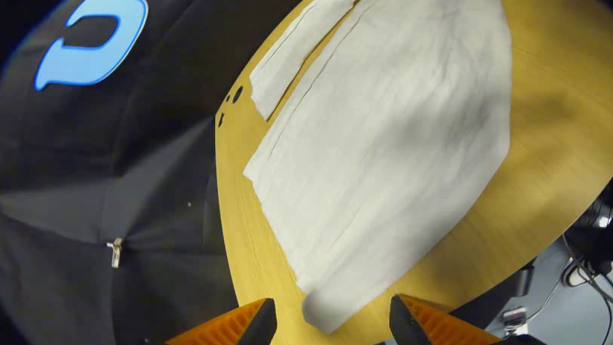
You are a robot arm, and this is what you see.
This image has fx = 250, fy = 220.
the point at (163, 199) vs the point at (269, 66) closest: point at (269, 66)
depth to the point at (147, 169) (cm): 63.4
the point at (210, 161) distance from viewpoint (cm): 73.9
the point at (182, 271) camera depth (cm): 60.3
